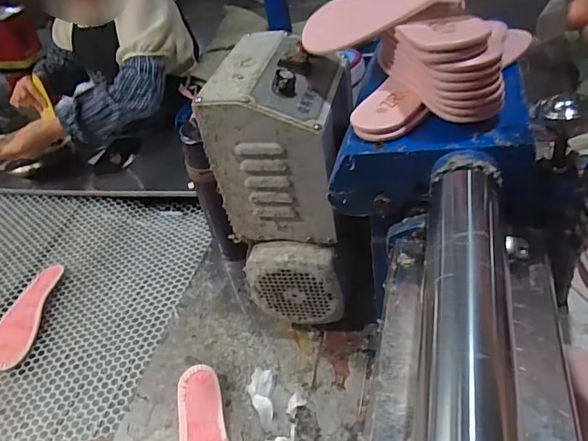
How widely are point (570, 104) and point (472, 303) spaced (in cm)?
19.4

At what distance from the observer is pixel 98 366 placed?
30.14 inches

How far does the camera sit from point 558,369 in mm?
320

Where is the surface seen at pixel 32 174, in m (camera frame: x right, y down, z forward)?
(-0.670, -0.118, 1.191)

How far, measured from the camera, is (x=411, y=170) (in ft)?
1.369

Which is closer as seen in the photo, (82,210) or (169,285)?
(169,285)

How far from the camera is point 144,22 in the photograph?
1096 mm

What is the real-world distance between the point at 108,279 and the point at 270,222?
1.574 feet

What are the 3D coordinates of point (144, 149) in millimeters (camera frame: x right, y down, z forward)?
(-450, -213, 1408)

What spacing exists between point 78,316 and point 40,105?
595 mm

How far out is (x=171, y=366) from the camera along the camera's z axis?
27.39 inches

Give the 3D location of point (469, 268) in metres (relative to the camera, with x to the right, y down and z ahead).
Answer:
(0.116, 0.032, 0.311)

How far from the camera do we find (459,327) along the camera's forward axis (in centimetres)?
28.0

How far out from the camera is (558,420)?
0.293 m

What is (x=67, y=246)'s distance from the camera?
101.2 cm

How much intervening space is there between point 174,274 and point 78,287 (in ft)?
0.625

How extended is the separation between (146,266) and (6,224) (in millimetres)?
420

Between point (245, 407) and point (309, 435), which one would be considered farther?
point (245, 407)

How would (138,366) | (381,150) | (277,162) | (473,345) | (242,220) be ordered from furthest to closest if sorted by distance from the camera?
1. (138,366)
2. (242,220)
3. (277,162)
4. (381,150)
5. (473,345)

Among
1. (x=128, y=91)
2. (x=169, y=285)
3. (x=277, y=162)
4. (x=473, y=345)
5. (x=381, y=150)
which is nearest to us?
(x=473, y=345)

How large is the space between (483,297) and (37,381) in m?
0.748

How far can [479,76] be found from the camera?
0.370 meters

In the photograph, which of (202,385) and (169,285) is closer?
(202,385)
